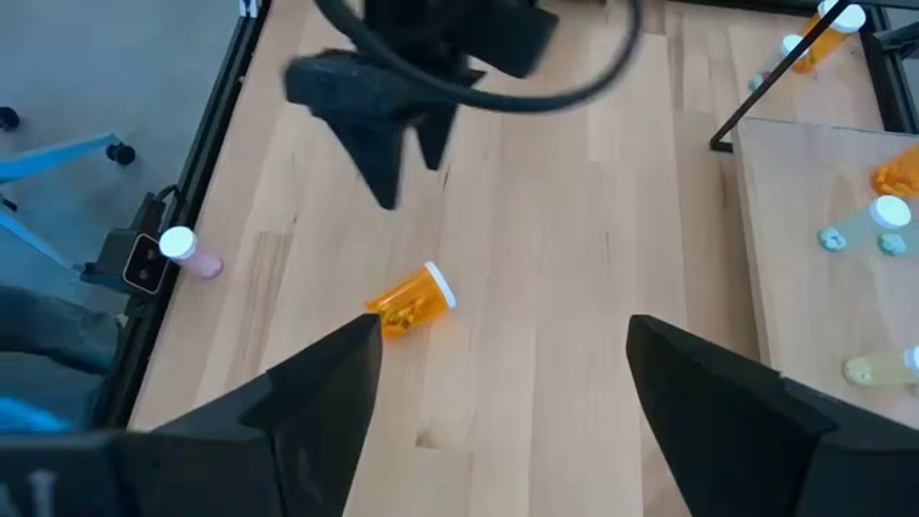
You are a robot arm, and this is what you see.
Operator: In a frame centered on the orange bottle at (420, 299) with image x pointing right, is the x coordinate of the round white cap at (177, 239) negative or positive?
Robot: Negative
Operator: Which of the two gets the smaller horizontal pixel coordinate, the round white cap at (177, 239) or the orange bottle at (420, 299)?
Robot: The round white cap
